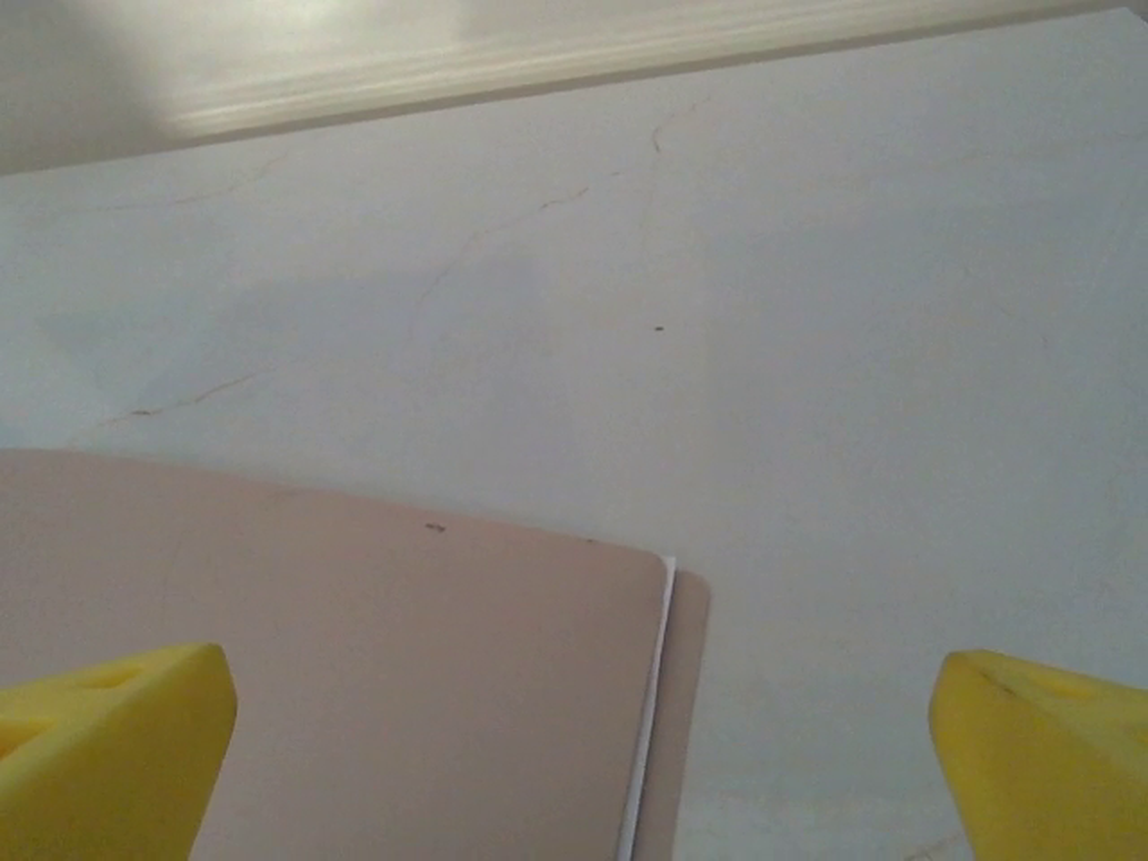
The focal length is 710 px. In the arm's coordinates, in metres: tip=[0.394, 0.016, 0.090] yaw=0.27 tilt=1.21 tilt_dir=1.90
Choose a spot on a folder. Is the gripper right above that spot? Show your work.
Folder: pixel (463, 686)
Going straight down, the gripper lands at: (631, 826)
Gap right in the picture: about -0.040 m
Gap up in the picture: about 0.032 m
Picture right, in the arm's axes = (cos(yaw), sin(yaw)) = (cos(0.27), sin(0.27)) = (0.964, 0.267)
Picture up, in the arm's axes = (-sin(yaw), cos(yaw)) = (-0.267, 0.964)
Move = gap right * picture right + gap up * picture up = -0.040 * (0.964, 0.267) + 0.032 * (-0.267, 0.964) = (-0.047, 0.020) m
Target = tip + move = (0.394, 0.016) + (-0.047, 0.020) = (0.347, 0.036) m
Length of the move = sqrt((-0.047)^2 + 0.020^2) = 0.051 m
Lined up (within 0.02 m)? 0.051 >= 0.02, so no
